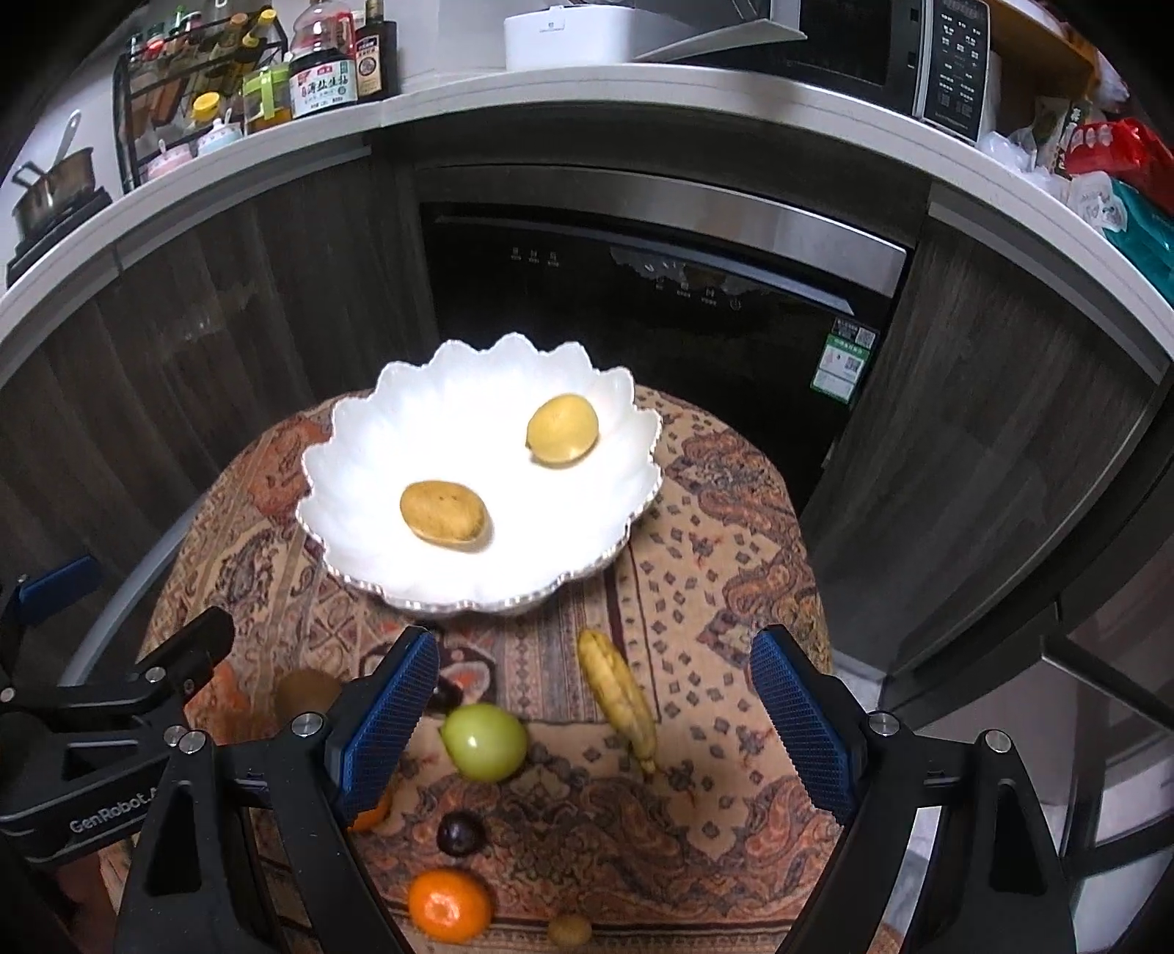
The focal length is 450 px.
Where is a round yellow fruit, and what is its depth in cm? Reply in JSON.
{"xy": [563, 430], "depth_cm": 35.9}
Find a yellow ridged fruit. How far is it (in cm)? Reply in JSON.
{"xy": [616, 690], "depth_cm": 24.6}
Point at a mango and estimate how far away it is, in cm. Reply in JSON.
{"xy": [442, 511], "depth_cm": 31.4}
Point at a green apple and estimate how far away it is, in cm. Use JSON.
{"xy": [483, 742], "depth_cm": 21.4}
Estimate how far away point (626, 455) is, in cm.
35.8
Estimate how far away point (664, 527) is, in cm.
35.8
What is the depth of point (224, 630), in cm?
11.6
